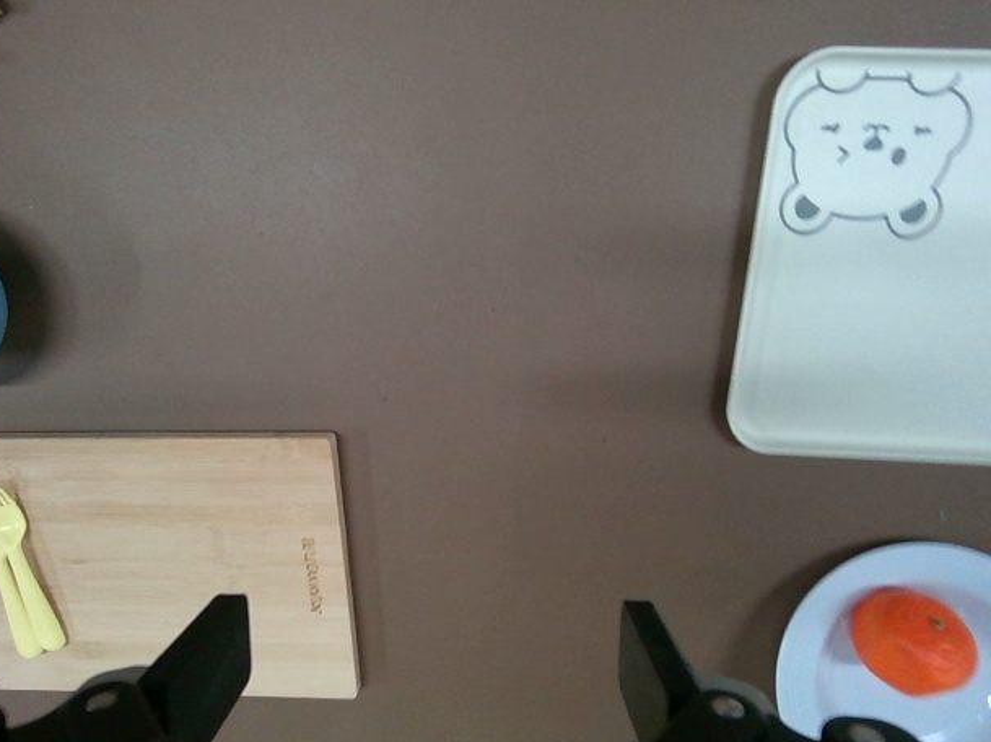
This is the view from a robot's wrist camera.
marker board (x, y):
not in this picture
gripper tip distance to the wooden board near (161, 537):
41.9 cm
